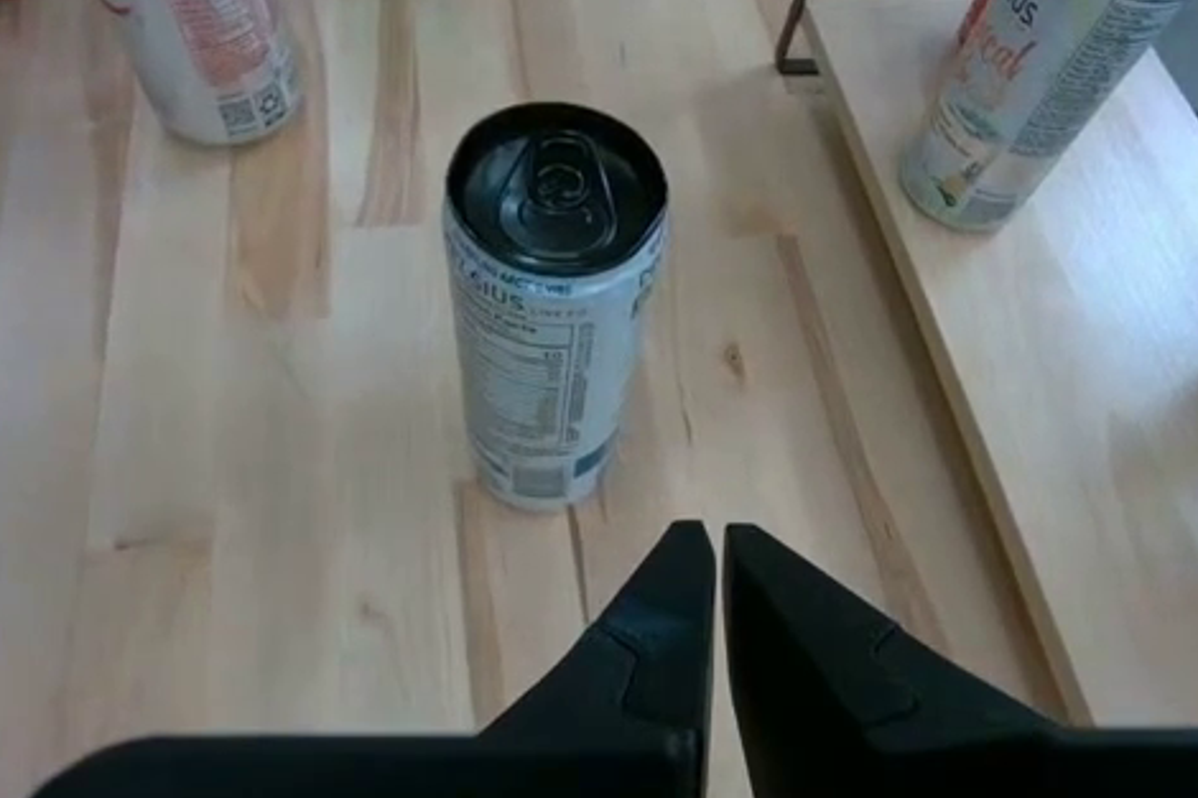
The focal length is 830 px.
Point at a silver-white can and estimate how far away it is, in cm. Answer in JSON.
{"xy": [197, 19], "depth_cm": 32.5}
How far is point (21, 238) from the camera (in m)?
0.348
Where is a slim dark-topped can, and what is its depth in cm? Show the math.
Pixel: (554, 179)
Edges: (454, 307), (641, 307)
Size in the image = 641 - 454 = 187 px
True size ≈ 5.0 cm
Depth = focal length · true size / size in the image = 830 · 5.0 / 187 = 22.2 cm
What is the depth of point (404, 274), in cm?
36.9
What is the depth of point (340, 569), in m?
0.307
